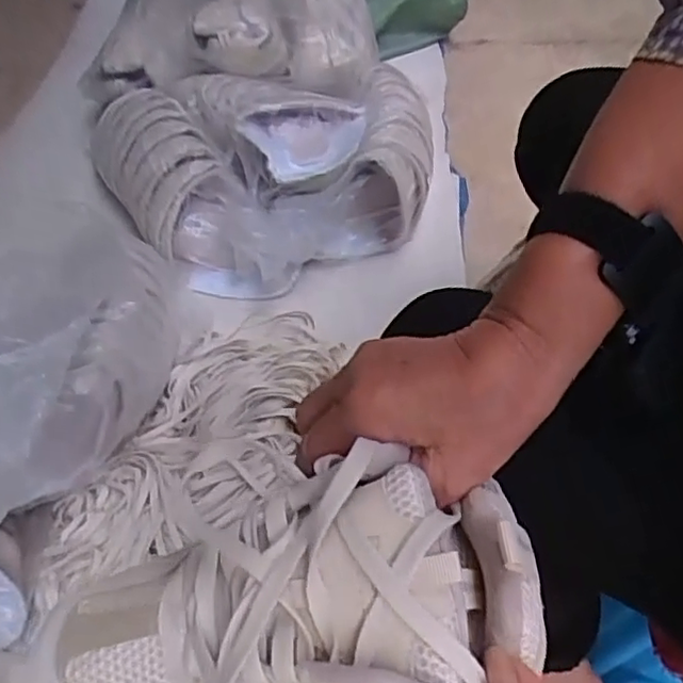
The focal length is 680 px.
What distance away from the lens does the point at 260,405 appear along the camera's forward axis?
72.6cm

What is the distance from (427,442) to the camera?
0.271 m

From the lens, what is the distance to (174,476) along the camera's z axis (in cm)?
70.4

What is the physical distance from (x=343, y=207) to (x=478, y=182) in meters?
0.341

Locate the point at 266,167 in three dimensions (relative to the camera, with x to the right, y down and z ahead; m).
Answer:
(-0.101, -0.236, 0.920)

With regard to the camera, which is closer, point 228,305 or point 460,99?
point 228,305

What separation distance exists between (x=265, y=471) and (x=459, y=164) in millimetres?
712

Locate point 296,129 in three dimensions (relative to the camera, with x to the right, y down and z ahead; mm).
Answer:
(-64, -304, 970)

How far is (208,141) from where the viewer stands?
0.976 metres

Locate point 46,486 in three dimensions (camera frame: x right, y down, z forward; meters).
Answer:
(-0.301, 0.148, 0.698)

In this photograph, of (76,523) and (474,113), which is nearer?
(76,523)

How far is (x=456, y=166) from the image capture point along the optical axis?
1173mm

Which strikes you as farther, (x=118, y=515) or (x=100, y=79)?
(x=100, y=79)

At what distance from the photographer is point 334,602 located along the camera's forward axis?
0.813ft

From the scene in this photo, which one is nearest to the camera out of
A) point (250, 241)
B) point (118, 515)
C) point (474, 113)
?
point (118, 515)

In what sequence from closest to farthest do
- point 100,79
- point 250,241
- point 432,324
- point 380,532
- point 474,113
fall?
point 380,532
point 432,324
point 250,241
point 100,79
point 474,113

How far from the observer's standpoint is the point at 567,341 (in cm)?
27.2

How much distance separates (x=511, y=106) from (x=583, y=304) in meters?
1.234

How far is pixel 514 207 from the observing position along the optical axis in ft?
3.739

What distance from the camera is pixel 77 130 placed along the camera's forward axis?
3.981ft

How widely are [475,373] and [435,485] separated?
0.155 ft

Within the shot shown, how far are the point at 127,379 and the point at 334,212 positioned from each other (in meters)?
0.397

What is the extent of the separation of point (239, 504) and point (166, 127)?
0.602m
